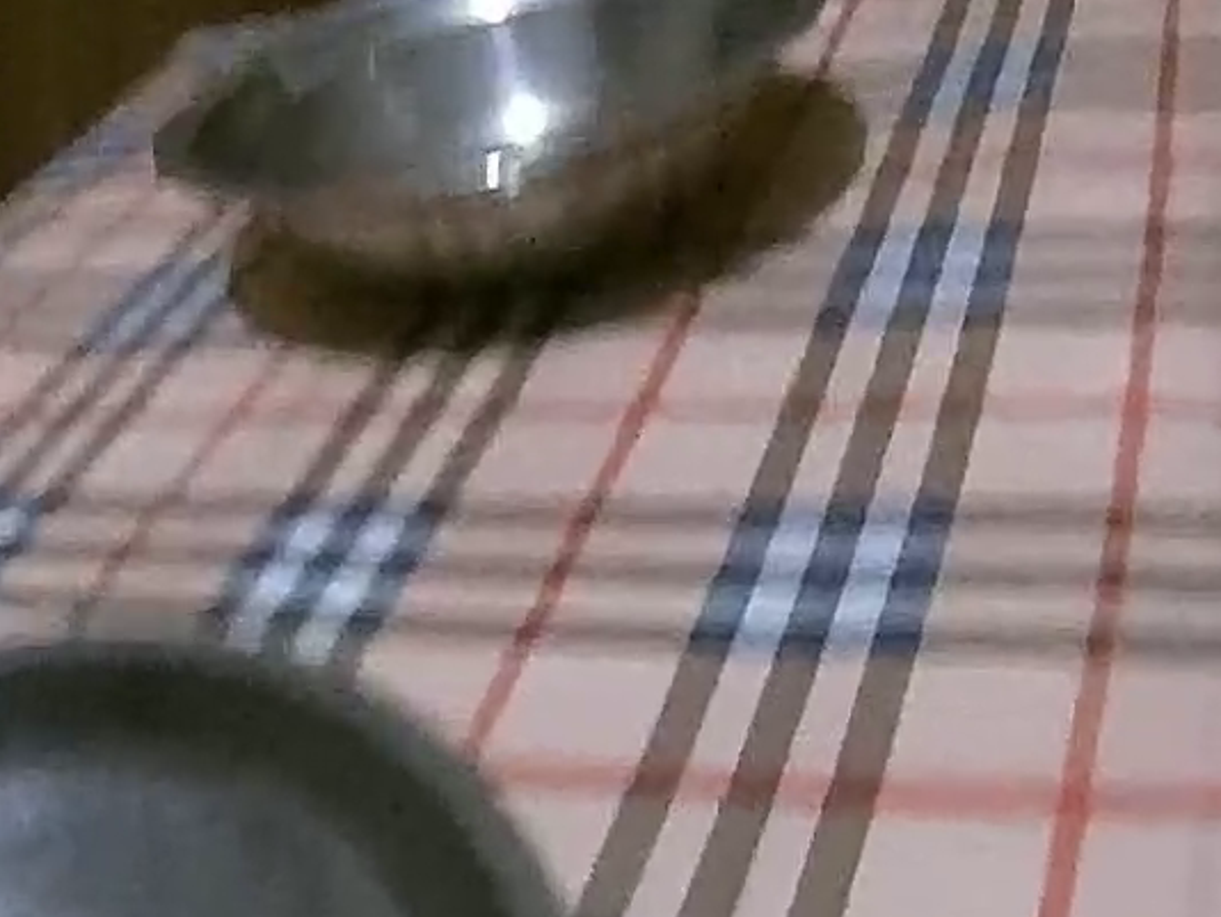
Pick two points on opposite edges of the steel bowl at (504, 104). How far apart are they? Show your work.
Physical span ≈ 13.8 cm
Edges: (215, 196), (814, 19)
Span in the image = √((814 - 215)² + (196 - 19)²) = 625 px
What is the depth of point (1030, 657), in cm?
25.4
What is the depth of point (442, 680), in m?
0.289
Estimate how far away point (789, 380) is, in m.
0.330
